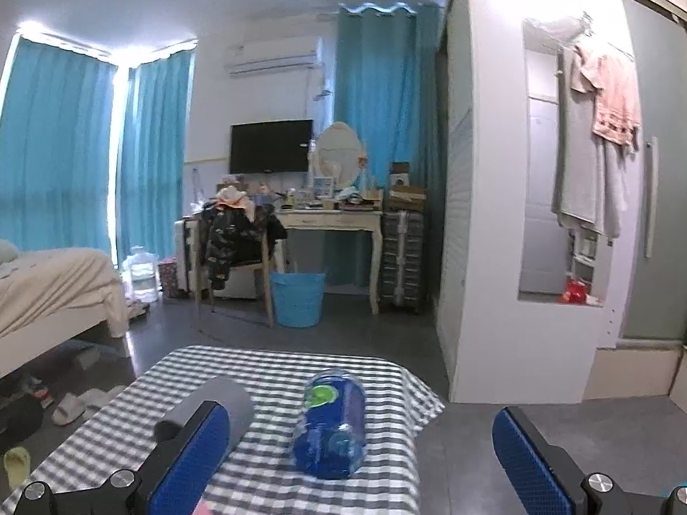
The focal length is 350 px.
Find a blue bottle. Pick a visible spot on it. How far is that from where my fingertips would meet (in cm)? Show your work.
Where the fingertips would meet: pixel (365, 405), depth ≈ 12.9 cm
Blue bottle: pixel (329, 436), depth ≈ 28.9 cm
Forward = object depth − fingertip depth = 28.9 − 12.9 = 16.0 cm
Right of the fingertips ≈ -3.0 cm
Down from the fingertips ≈ 7.4 cm
Distance = √(forward² + right² + down²) = √(16.0² + (-3.0)² + 7.4²) = 17.9 cm
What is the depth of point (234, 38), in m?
2.380
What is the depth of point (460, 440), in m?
1.120
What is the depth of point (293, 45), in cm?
229.6
